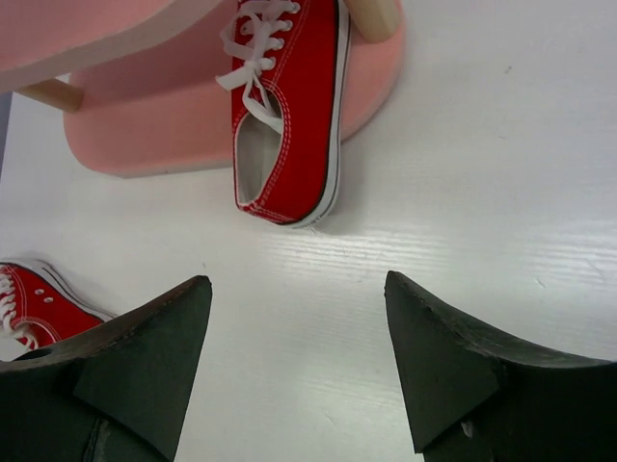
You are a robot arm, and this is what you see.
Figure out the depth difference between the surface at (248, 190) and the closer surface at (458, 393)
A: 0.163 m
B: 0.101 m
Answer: A
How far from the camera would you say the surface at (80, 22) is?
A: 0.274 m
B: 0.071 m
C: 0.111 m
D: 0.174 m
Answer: D
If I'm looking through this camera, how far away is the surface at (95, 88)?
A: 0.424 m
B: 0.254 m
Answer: A
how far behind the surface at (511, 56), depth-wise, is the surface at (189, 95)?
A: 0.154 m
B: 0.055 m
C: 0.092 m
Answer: C
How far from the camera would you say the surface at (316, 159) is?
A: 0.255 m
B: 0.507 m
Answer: A
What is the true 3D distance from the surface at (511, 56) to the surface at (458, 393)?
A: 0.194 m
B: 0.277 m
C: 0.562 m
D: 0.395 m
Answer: B
